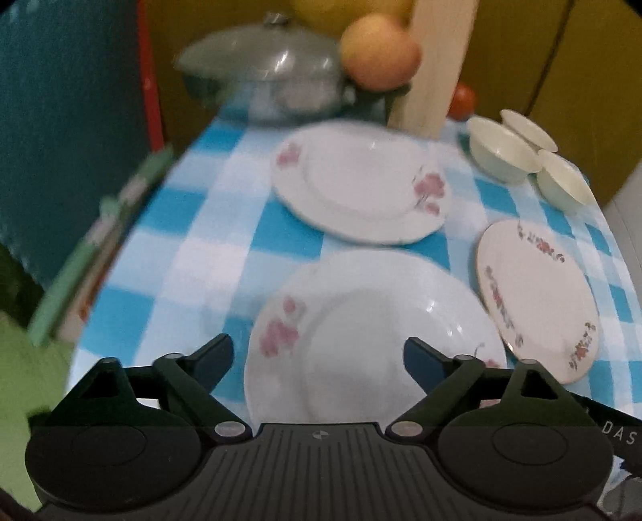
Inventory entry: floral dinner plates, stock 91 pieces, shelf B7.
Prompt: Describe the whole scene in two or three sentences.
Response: A table covered with a blue and white checkered cloth holds three white plates with floral decorations and three small white bowls. A lidded pot and some round reddish-orange items sit toward the back. A black two-fingered gripper is visible along the bottom edge.

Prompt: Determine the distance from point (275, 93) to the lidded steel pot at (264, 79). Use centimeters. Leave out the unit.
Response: 2.3

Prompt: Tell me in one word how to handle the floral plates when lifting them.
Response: Gently

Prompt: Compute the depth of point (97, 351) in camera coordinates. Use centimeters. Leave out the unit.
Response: 16.8

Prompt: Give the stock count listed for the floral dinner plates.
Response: 91 pieces

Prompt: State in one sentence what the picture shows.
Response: The picture shows a black gripper facing a checkered tablecloth set with floral plates, small bowls and a lidded pot.

